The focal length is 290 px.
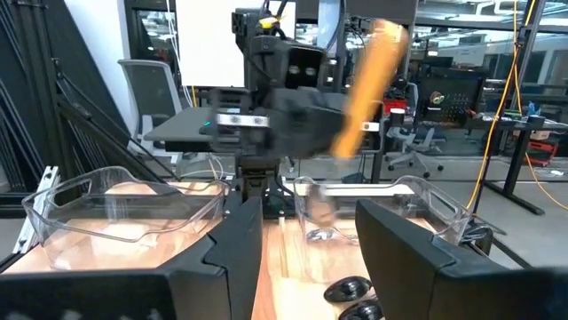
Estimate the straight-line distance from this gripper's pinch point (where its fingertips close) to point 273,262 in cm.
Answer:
37.9

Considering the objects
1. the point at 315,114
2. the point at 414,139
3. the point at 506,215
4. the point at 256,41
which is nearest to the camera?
the point at 315,114

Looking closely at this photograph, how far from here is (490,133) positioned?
2201mm

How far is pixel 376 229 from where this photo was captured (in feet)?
0.28

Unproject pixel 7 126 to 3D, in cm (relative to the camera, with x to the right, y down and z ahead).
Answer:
(-214.7, -24.6, 216.4)

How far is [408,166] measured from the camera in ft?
11.19

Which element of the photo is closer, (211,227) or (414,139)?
(211,227)

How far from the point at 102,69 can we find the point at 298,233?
310.5cm

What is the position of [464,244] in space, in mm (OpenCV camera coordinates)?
(308, 151, 501)

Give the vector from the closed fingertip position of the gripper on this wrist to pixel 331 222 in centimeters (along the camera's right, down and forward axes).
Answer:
(7.3, 10.8, 46.5)

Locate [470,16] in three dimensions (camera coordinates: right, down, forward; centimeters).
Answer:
(211.4, -166.2, 331.7)

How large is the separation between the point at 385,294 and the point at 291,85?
0.828 feet

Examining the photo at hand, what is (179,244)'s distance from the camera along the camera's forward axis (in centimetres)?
48.0

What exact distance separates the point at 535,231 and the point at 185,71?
3314 millimetres

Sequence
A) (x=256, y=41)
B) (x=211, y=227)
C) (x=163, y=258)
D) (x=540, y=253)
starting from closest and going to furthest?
(x=256, y=41), (x=163, y=258), (x=211, y=227), (x=540, y=253)

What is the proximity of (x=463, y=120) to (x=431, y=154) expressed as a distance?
147.6 cm

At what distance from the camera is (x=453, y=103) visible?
208.4 cm

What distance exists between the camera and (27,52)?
457 millimetres

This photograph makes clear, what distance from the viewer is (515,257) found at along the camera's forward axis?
192.2cm

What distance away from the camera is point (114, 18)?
2.81 m

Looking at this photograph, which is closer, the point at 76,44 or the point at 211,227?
the point at 211,227

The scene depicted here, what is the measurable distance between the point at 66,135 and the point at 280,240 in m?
0.42

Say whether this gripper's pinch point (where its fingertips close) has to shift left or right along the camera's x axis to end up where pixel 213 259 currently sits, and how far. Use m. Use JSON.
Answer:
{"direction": "left", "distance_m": 0.027}

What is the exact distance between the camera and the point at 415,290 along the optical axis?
2.65 inches

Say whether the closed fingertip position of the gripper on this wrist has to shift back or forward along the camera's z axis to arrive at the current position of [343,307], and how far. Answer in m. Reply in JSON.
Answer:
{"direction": "forward", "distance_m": 0.267}

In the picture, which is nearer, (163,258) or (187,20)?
(163,258)

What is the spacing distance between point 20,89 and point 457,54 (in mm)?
4309
